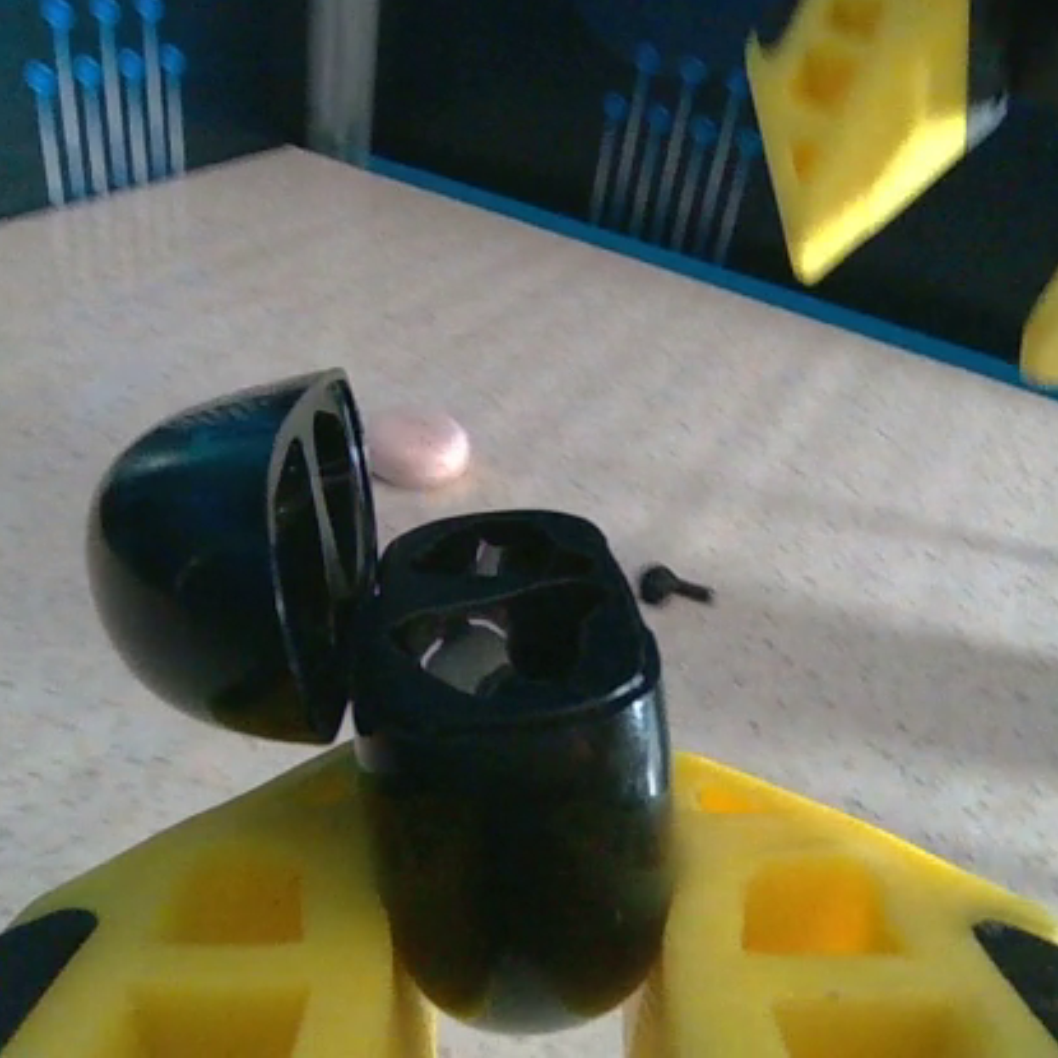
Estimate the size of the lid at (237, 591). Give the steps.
Physical size ≈ 2.4 cm
Edge pixels: (213, 404), (256, 732)
Size in pixels = √((256 - 213)² + (732 - 404)²) = 331 px
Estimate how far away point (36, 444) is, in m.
0.445
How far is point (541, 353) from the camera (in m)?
0.590
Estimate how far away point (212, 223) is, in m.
0.692
